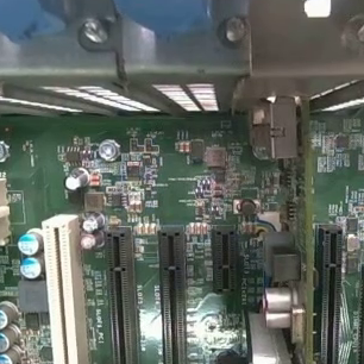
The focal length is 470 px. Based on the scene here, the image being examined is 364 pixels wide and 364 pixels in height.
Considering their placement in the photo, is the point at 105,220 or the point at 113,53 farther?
the point at 105,220

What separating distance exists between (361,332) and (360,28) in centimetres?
14.7

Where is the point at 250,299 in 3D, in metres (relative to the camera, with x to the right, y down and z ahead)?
(0.027, 0.047, 0.184)

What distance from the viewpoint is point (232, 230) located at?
0.17 metres

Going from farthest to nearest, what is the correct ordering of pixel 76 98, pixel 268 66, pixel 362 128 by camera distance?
pixel 362 128, pixel 76 98, pixel 268 66

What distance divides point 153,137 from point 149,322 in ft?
0.24

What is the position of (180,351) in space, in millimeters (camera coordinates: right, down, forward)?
(-1, 69, 188)

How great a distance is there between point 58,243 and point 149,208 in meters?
0.04

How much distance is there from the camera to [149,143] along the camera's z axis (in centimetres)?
18.3

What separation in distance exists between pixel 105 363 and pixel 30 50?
15.1cm

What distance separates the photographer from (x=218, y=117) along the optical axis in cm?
18.0

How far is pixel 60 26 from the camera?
0.224 feet

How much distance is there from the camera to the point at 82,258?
188 millimetres

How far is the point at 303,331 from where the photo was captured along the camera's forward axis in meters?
0.12

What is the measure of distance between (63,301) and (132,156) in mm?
60

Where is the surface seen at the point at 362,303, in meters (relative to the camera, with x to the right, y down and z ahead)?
(0.073, 0.049, 0.179)

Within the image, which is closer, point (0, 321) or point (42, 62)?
point (42, 62)

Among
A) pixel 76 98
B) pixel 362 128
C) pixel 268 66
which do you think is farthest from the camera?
pixel 362 128

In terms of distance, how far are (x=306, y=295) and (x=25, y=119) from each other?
0.12m

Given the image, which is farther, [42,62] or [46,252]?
[46,252]

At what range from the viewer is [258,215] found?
0.18 meters

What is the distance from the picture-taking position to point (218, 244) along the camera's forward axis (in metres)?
0.17

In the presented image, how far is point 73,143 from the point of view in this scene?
0.19 metres
